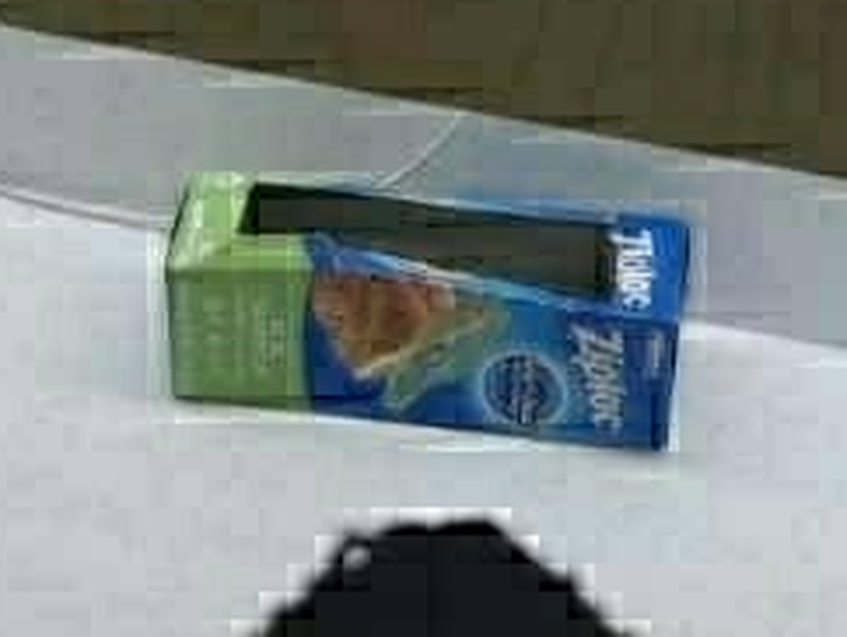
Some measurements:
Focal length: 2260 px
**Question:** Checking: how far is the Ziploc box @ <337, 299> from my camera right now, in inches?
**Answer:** The Ziploc box @ <337, 299> appears at a camera distance of 29.3 inches.

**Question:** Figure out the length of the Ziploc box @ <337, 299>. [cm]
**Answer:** The estimated length of the Ziploc box @ <337, 299> is 16.8 centimeters.

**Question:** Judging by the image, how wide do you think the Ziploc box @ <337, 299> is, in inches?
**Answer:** From the image, the width of the Ziploc box @ <337, 299> is estimated at 3.0 inches.

